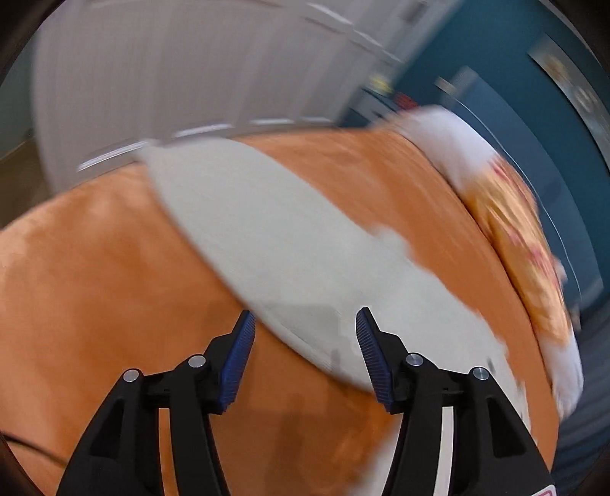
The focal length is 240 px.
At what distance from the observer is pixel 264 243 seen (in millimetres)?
176

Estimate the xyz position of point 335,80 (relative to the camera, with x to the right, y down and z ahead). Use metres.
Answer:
(0.168, -1.010, 1.069)

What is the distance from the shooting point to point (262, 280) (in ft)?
0.528

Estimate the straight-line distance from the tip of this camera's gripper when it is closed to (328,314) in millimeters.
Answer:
43

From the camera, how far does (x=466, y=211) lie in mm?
564

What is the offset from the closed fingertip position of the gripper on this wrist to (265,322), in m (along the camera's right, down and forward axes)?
(-0.027, 0.008, 0.018)

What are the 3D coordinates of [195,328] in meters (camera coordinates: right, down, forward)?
(-0.067, 0.043, 0.127)

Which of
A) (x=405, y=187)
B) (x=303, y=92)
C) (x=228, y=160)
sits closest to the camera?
(x=228, y=160)

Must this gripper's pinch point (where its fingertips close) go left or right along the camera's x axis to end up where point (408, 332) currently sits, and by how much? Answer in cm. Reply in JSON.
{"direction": "right", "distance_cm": 9.6}

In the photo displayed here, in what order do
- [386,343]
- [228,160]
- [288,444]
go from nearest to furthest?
1. [386,343]
2. [288,444]
3. [228,160]

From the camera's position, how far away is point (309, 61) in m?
0.840

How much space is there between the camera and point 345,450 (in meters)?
0.124

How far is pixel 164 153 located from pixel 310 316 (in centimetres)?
19.0

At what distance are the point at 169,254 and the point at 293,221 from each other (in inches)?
4.16

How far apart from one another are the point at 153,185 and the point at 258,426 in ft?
0.620

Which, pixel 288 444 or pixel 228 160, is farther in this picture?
pixel 228 160

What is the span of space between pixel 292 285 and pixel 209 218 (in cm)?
8.1

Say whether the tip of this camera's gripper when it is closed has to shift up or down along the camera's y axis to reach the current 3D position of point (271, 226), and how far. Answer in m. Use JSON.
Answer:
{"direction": "up", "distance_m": 0.059}

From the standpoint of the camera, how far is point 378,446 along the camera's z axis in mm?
134

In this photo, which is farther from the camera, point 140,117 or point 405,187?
point 140,117

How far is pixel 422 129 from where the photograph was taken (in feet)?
2.161

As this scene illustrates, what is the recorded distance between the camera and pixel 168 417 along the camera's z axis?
91 mm

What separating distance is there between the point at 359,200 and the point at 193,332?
0.780ft

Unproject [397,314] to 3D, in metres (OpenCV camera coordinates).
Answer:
(0.084, 0.053, 0.202)

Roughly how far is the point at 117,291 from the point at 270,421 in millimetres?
124

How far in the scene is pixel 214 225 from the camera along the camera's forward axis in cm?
16.4

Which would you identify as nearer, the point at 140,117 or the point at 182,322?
the point at 182,322
